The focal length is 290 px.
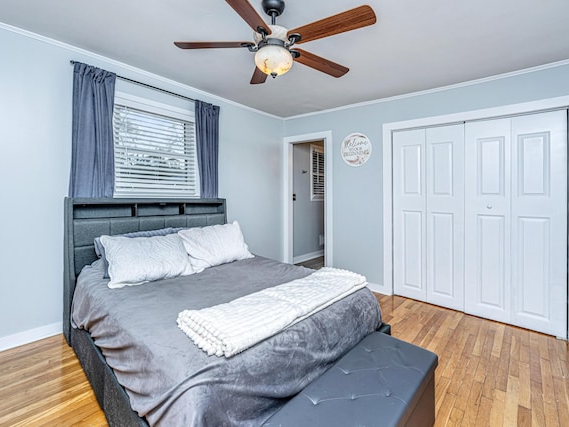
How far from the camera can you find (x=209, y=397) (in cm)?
100

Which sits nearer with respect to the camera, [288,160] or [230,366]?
[230,366]

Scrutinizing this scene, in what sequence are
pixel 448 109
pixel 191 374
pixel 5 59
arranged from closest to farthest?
pixel 191 374 < pixel 5 59 < pixel 448 109

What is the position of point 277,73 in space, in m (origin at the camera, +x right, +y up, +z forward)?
(-0.04, 0.82, 1.66)

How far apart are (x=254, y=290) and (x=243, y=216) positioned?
2111mm

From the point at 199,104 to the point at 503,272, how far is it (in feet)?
11.9

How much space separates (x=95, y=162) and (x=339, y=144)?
2.84 meters

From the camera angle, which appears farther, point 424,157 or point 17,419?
point 424,157

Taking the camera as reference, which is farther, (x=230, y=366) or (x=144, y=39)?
(x=144, y=39)

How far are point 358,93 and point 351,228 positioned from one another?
169 cm

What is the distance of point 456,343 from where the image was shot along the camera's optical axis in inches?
95.9

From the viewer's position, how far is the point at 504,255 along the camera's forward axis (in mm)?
2839

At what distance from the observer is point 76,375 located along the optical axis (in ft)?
6.24

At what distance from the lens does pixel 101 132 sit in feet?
8.07

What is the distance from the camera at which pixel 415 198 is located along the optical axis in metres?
3.38

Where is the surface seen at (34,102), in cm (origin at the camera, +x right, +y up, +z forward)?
(-198, 88, 225)

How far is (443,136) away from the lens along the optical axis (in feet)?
10.4

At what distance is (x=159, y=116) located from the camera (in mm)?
2989

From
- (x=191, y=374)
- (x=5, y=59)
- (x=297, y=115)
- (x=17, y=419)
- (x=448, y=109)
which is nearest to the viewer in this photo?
(x=191, y=374)

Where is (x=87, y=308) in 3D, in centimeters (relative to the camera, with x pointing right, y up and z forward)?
(-130, -63, 187)

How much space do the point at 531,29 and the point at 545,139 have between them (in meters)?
1.05

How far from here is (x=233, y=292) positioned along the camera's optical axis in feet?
6.07

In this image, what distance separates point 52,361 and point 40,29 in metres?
2.47
